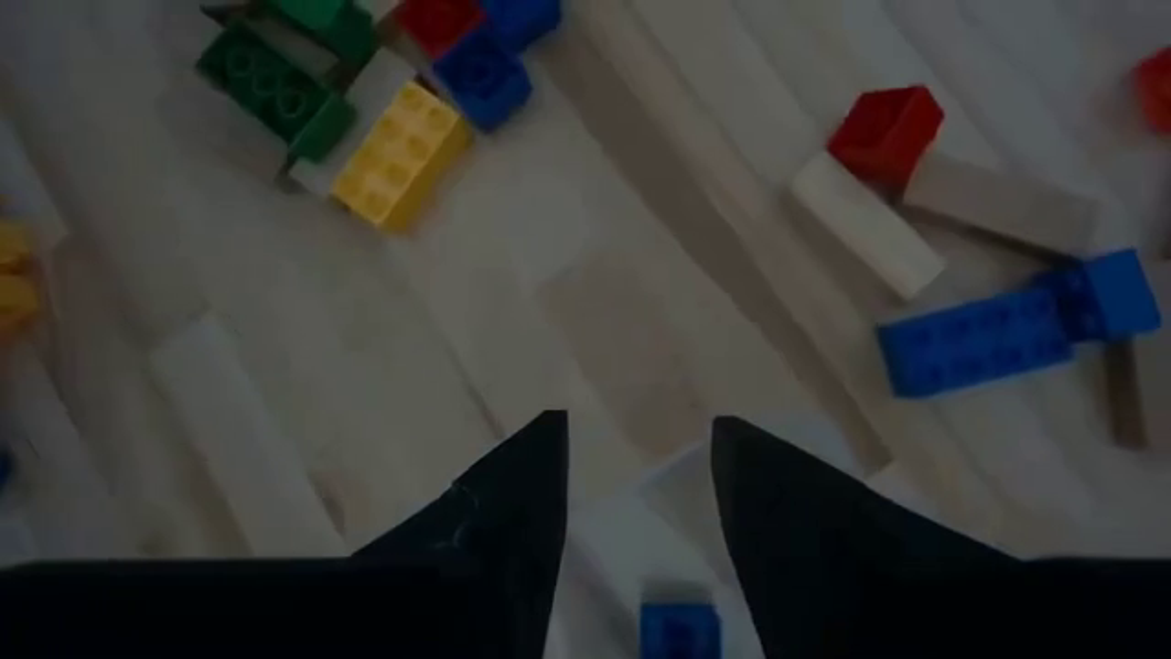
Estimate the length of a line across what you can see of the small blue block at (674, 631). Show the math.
Physical span ≈ 3.4 cm
Endpoints: (639, 631), (719, 631)
Apparent span = 719 - 639 = 80 px
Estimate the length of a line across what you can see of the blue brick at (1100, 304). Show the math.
Physical span ≈ 3.1 cm
Endpoints: (1087, 260), (1110, 339)
Apparent span = √((1110 - 1087)² + (339 - 260)²) = 82 px
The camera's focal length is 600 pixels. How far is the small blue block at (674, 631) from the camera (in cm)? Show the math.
Depth = focal length · physical span / apparent span = 600 · 3.4 / 80 = 25.5 cm
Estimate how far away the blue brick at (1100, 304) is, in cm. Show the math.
Depth = focal length · physical span / apparent span = 600 · 3.1 / 82 = 22.7 cm
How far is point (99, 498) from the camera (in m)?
0.291
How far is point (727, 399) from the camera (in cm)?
26.6
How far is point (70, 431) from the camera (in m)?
0.296
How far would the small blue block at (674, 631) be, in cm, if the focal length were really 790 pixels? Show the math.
Depth = focal length · physical span / apparent span = 790 · 3.4 / 80 = 33.6 cm
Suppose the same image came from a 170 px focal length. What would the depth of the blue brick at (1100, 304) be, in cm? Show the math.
Depth = focal length · physical span / apparent span = 170 · 3.1 / 82 = 6.4 cm
